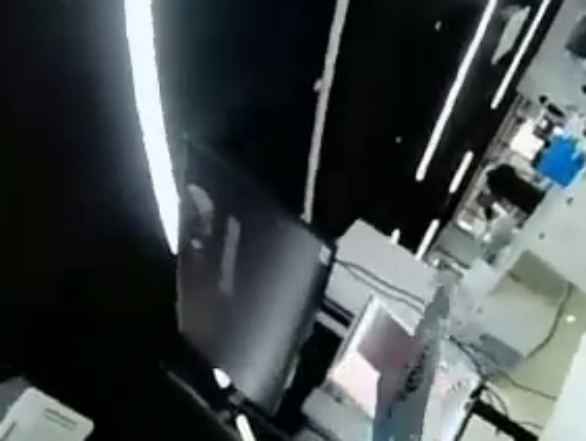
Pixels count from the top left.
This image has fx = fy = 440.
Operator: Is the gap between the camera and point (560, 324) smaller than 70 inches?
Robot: nope
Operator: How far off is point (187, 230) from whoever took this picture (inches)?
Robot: approximately 35.3 inches
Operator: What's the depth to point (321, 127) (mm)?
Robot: approximately 3614 millimetres
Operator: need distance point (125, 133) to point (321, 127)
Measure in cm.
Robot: approximately 177.6 centimetres
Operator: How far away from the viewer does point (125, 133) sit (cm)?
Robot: approximately 229.9 centimetres
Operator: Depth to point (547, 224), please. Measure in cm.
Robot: approximately 255.3 centimetres
